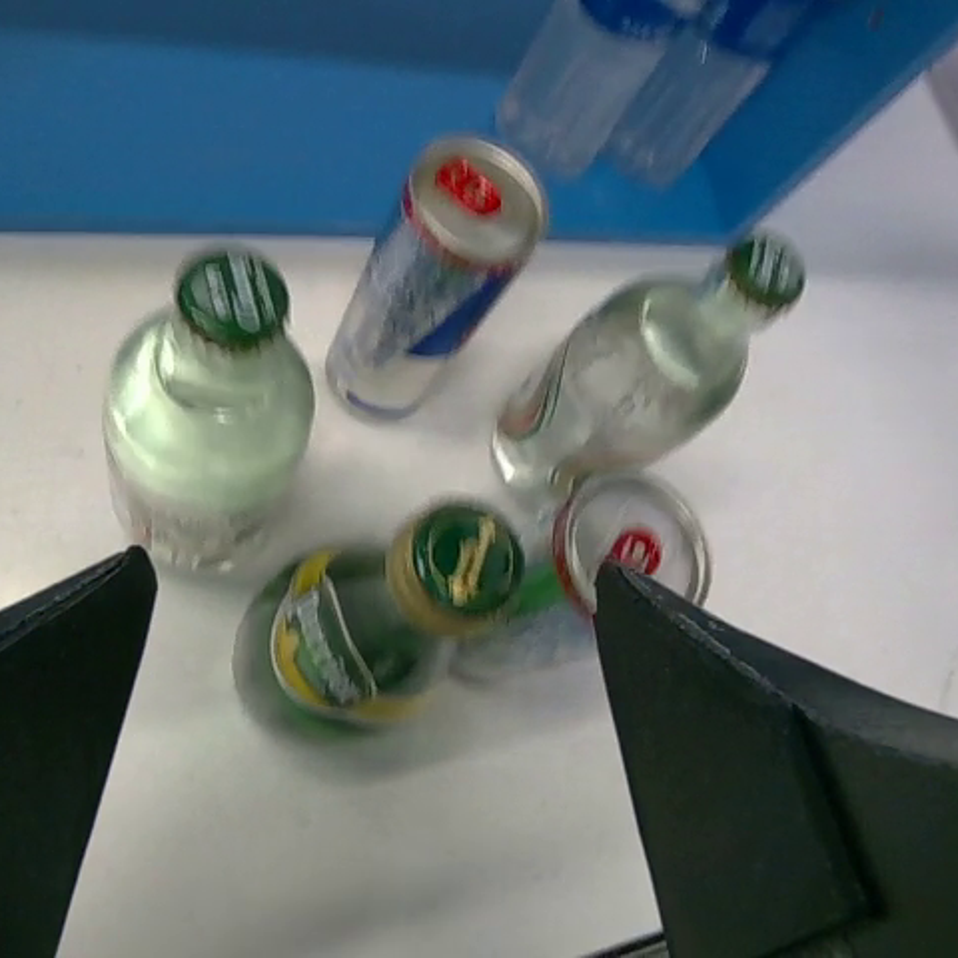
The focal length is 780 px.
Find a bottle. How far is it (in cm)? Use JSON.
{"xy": [212, 400], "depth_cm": 20.6}
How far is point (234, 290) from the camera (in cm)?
18.5
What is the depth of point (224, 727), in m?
0.308
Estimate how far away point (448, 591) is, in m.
0.157
